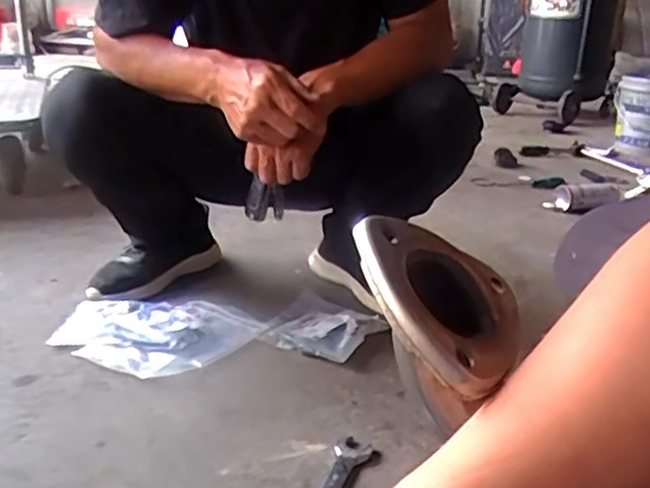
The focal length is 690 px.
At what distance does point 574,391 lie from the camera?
32.1cm

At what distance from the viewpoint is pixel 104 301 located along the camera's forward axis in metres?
1.023

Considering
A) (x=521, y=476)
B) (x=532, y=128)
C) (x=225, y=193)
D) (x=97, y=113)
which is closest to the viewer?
(x=521, y=476)

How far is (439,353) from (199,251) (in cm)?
88.6

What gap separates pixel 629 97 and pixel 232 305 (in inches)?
78.19

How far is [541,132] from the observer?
2.742m

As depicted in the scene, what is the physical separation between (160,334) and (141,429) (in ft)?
0.627

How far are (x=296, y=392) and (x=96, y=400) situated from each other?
0.236 m

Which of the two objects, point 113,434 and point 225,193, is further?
point 225,193

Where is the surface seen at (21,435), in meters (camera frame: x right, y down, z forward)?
(-0.329, 0.208, 0.745)

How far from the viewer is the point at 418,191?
0.949 meters

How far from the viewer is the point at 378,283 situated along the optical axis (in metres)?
0.364

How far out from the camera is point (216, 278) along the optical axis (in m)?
1.164

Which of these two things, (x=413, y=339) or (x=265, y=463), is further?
(x=265, y=463)

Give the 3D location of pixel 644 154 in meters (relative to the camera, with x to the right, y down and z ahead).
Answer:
(1.053, -0.294, 2.259)

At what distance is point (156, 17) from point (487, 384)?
731 millimetres

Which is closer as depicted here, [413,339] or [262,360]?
[413,339]

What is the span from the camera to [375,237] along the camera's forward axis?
0.385 m

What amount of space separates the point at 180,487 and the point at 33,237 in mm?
822

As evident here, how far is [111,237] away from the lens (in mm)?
1321

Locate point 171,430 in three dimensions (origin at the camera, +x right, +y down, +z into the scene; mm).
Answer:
(-170, 206, 756)

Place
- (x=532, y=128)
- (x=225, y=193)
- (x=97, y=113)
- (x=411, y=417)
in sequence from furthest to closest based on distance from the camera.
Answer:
(x=532, y=128) → (x=225, y=193) → (x=97, y=113) → (x=411, y=417)

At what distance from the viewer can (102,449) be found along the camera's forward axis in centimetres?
72.3
